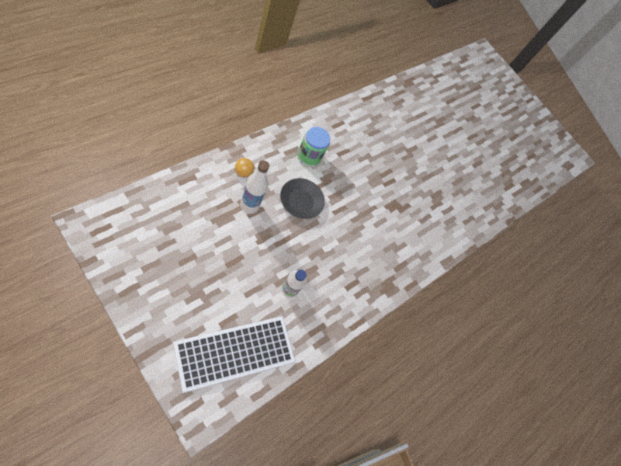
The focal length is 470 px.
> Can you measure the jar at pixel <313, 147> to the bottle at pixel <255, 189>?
0.27 m.
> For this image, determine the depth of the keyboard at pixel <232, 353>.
1.25 m.
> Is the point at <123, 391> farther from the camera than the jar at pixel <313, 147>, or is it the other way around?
The point at <123, 391>.
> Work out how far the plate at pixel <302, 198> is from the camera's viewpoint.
1.53 m.
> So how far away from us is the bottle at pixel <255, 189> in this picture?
1.33 m.
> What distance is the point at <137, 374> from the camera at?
1.94 m.
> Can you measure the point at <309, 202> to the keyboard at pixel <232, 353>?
0.54 m.
